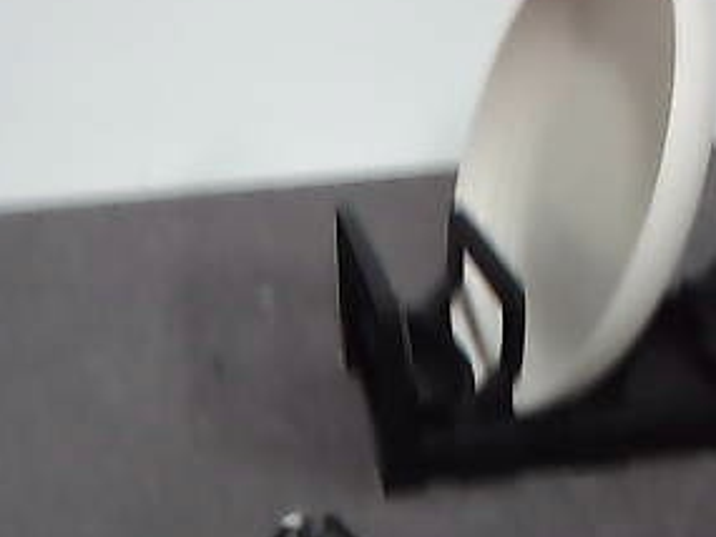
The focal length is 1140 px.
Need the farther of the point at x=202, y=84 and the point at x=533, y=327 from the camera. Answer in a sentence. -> Seen from the camera, of the point at x=202, y=84 and the point at x=533, y=327 the further one is the point at x=202, y=84.
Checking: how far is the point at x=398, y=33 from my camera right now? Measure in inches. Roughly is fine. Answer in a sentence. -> Seen from the camera, the point at x=398, y=33 lies at a depth of 30 inches.
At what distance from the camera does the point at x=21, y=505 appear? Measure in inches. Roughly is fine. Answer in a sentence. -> The camera is separated from the point at x=21, y=505 by 17 inches.
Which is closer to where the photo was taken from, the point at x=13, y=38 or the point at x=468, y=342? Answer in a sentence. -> Of the point at x=13, y=38 and the point at x=468, y=342, the one in front from the camera's view is the point at x=468, y=342.
